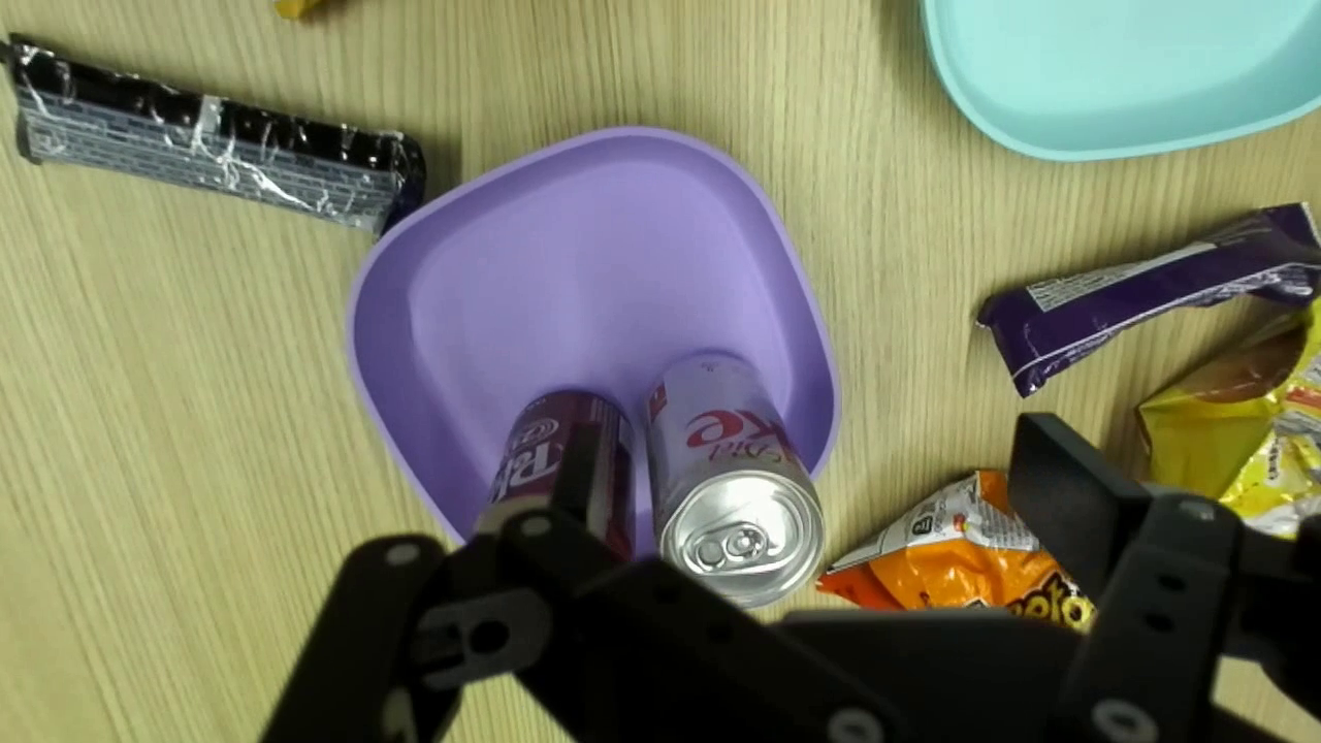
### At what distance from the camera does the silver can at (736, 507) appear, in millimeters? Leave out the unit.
241

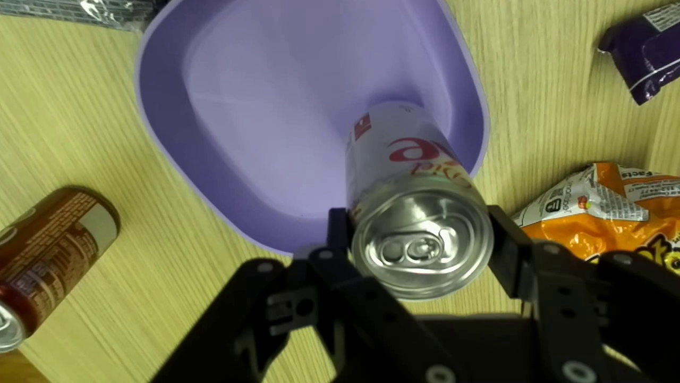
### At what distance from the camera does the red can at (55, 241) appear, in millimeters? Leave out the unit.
249

